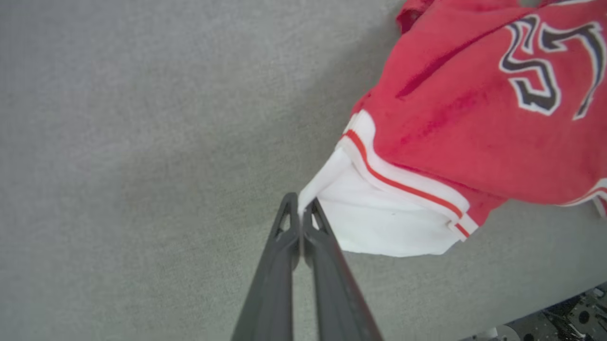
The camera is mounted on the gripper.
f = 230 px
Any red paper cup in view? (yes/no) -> No
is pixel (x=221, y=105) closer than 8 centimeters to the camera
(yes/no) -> No
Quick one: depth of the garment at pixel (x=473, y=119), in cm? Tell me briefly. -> Maybe 13.8 centimeters.
